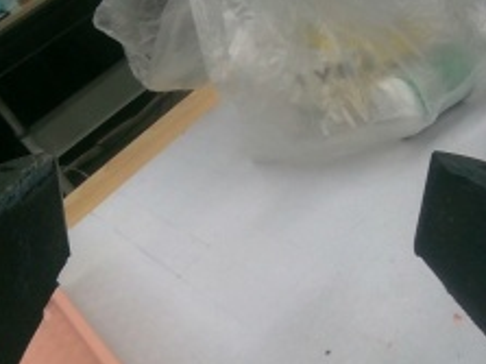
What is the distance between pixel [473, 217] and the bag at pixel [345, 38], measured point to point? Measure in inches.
Roughly 10.0 in.
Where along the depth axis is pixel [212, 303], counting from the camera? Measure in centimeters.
Its depth is about 28.6 cm.
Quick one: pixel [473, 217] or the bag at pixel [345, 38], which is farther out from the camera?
The bag at pixel [345, 38] is deeper.
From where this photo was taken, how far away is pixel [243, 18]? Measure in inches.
Pixel [243, 18] sits about 12.7 in away.
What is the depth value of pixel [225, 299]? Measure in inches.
11.2 in, roughly.
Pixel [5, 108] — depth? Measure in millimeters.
Its depth is about 1489 mm.
